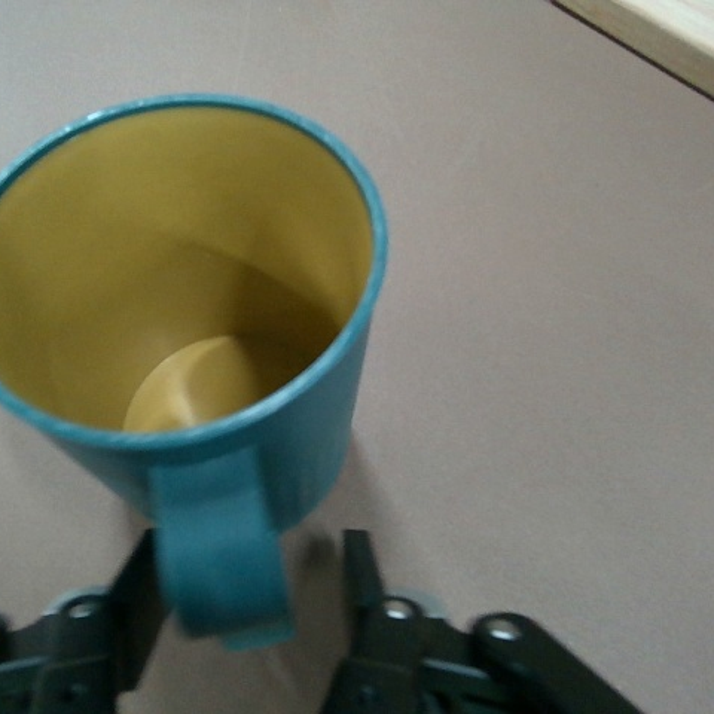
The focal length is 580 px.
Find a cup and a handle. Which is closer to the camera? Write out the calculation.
Cup: pixel (165, 275), depth ≈ 16.6 cm
Handle: pixel (222, 579), depth ≈ 8.8 cm
Depths: 8.8 < 16.6
Answer: handle
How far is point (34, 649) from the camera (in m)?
0.110
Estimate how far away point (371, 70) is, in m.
0.285
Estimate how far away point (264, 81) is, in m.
0.284
